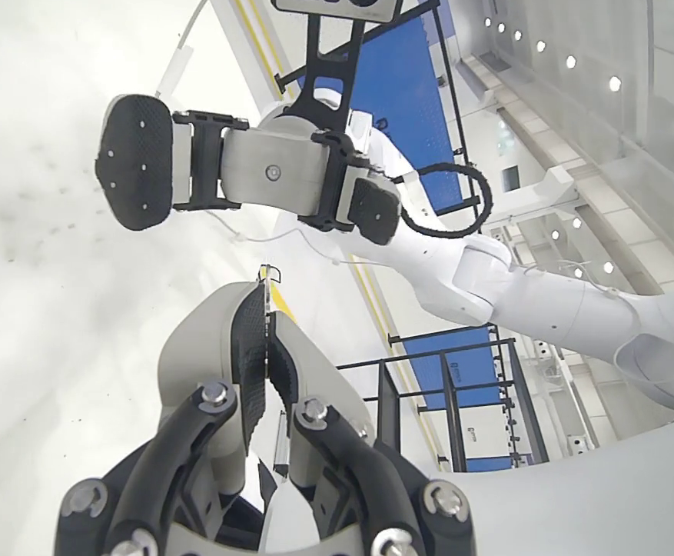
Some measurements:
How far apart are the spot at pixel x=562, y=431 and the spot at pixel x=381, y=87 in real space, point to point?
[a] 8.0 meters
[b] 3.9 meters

b

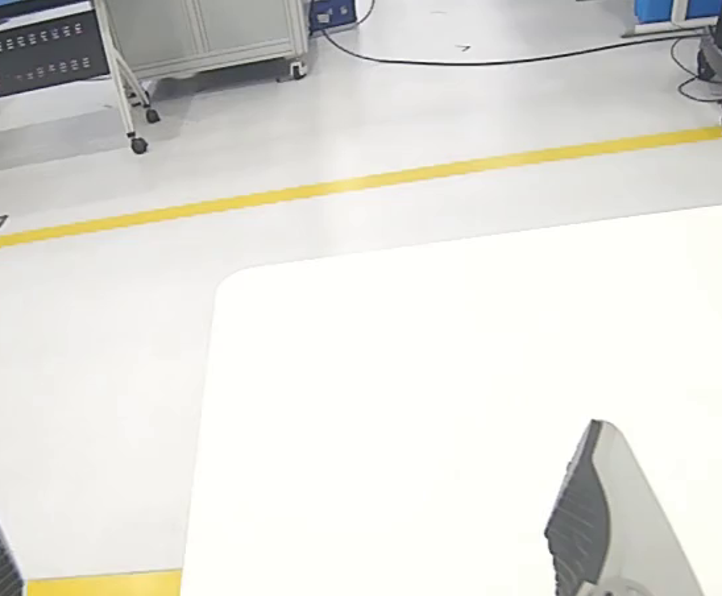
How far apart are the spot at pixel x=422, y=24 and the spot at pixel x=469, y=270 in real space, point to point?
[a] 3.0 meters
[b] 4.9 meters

a

